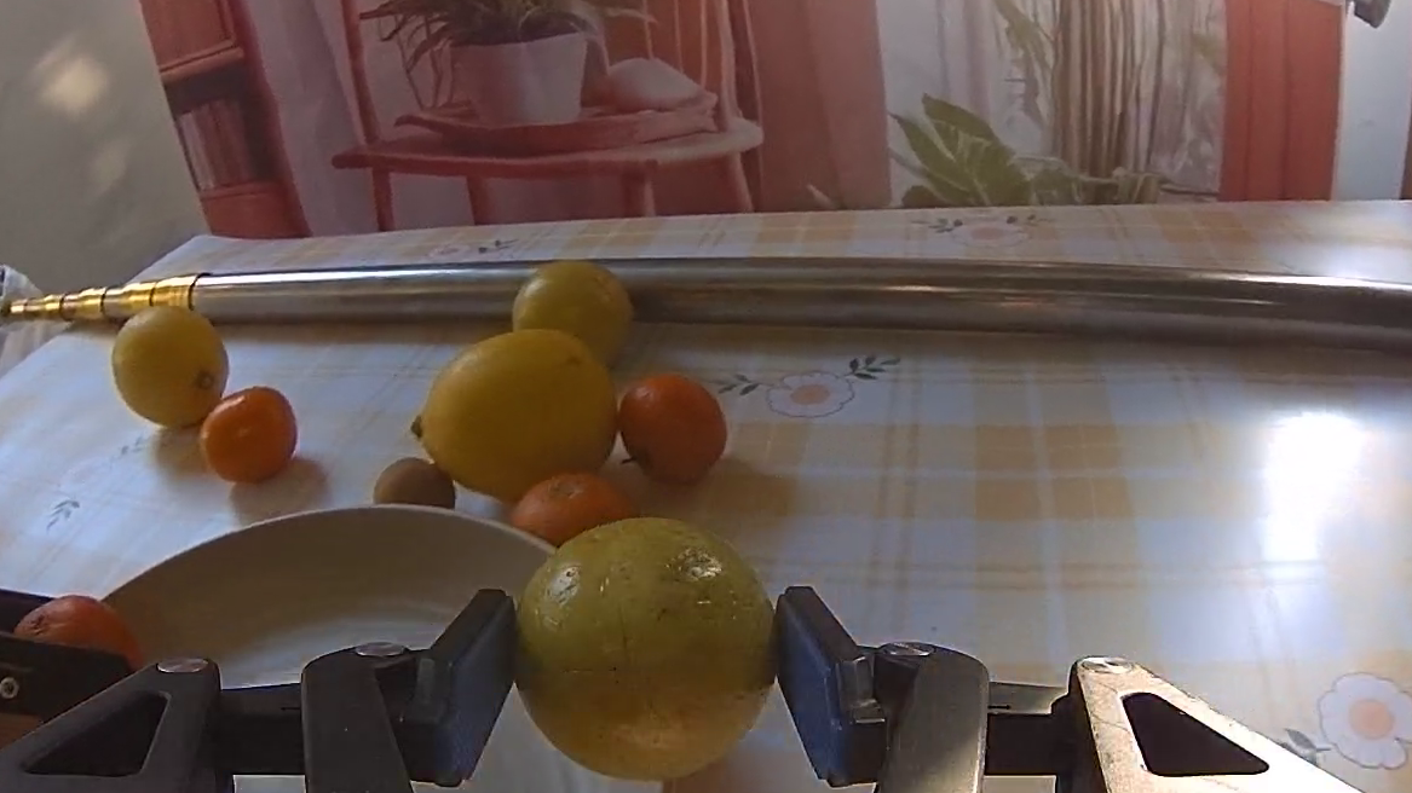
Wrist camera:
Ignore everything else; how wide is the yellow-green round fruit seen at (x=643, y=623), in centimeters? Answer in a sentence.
Side to side, the width of the yellow-green round fruit seen at (x=643, y=623) is about 3.8 centimeters.
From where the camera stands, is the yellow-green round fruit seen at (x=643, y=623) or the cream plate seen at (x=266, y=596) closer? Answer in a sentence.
The nearer to the camera, of the yellow-green round fruit seen at (x=643, y=623) and the cream plate seen at (x=266, y=596), is the yellow-green round fruit.
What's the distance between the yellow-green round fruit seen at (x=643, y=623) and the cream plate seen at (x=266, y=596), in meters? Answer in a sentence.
The yellow-green round fruit seen at (x=643, y=623) and the cream plate seen at (x=266, y=596) are 0.173 meters apart.
